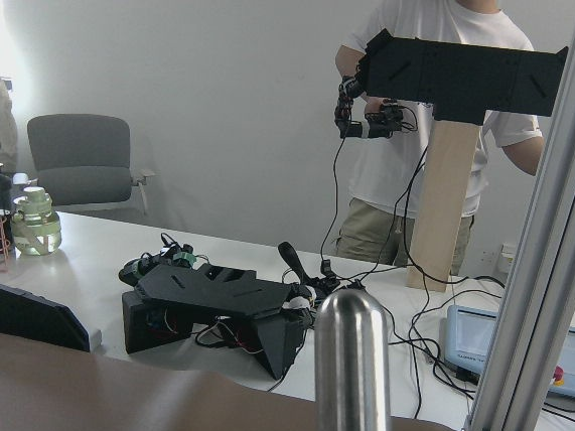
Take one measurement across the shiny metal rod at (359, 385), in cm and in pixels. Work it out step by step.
Actual span ≈ 2.0 cm
Endpoints: (315, 387), (388, 385)
Apparent span = √((388 − 315)² + (387 − 385)²) = 73 px
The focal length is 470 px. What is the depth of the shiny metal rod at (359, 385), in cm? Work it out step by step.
Depth = focal length × actual span ÷ apparent span = 470 × 2.0 ÷ 73 = 12.9 cm
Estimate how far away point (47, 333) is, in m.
0.65
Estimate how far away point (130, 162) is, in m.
2.58
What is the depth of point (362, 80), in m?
1.01
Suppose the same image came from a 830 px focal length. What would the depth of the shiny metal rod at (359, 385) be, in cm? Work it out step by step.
Depth = focal length × actual span ÷ apparent span = 830 × 2.0 ÷ 73 = 22.7 cm
